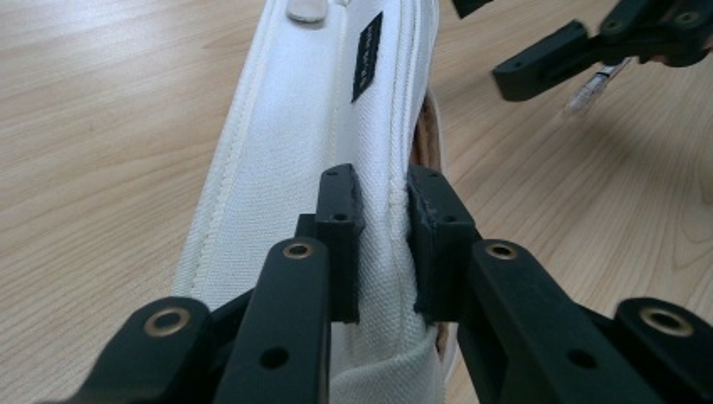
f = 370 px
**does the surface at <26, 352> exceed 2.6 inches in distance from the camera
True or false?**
True

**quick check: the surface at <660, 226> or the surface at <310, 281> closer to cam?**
The surface at <310, 281>

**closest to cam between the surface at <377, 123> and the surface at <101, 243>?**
The surface at <377, 123>

